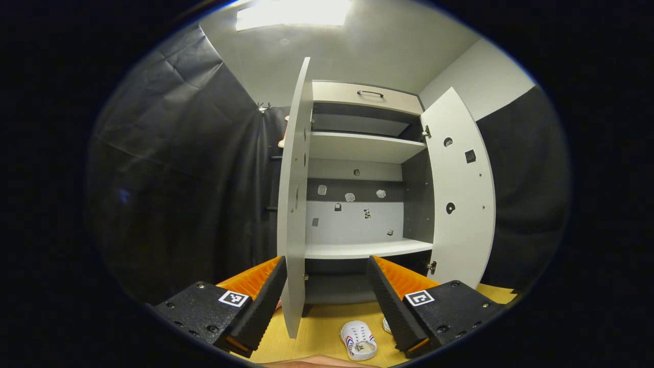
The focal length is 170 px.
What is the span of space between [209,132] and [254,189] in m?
0.493

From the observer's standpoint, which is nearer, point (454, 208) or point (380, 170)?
point (454, 208)

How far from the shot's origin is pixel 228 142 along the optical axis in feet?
2.348

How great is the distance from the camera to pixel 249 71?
48.08 inches

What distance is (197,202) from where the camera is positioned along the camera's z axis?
0.503 metres

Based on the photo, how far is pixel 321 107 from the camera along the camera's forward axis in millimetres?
607

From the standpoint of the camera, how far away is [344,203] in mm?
745

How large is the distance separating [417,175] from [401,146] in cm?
16.4

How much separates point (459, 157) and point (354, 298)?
61.3 cm

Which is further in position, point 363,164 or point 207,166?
point 363,164

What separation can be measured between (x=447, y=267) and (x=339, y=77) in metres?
2.157

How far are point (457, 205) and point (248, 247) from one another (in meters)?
1.040

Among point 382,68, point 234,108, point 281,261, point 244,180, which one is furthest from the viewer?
point 382,68

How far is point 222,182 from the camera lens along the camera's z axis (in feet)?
2.278

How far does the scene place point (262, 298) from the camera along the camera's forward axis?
74mm

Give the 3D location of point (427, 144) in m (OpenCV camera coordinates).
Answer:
(0.410, -0.190, 0.551)

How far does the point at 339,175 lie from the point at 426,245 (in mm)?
521

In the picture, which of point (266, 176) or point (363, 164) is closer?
point (363, 164)

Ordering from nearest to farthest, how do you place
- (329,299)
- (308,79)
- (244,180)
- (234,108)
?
(308,79), (329,299), (234,108), (244,180)

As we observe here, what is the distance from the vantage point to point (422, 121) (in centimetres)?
56.3

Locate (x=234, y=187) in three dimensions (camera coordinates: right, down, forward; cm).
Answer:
(-52.2, 0.7, 82.5)

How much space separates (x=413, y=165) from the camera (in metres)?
0.674

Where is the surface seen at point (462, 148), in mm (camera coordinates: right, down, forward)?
(405, -126, 349)
